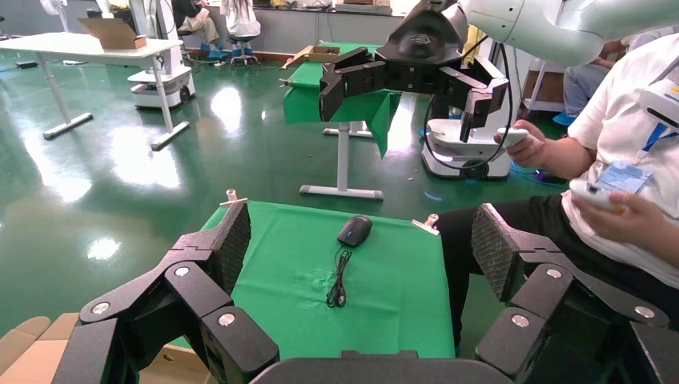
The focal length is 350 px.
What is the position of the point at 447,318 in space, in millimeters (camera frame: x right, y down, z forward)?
(207, 237, 669)

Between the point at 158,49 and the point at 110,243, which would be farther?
the point at 158,49

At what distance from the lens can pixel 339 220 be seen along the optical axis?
905 millimetres

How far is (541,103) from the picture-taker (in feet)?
12.074

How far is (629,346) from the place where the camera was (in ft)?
0.278

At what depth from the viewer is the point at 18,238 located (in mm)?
1940

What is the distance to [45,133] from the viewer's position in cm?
300.6

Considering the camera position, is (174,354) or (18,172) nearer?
(174,354)

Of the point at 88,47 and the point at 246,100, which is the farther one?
the point at 246,100

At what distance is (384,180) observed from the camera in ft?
8.254

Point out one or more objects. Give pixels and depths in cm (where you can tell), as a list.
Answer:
- black mouse (355, 230): 82.6 cm
- seated person (616, 144)

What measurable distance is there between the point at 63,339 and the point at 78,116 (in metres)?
3.664

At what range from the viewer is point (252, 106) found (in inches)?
149.51

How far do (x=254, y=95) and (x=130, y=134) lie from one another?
57.71 inches

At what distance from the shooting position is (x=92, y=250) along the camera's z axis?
74.15 inches

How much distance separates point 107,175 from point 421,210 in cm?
224.6

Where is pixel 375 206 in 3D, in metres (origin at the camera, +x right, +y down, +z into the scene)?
(0.222, 0.068, 2.241)

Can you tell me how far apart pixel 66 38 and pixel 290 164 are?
2110 mm
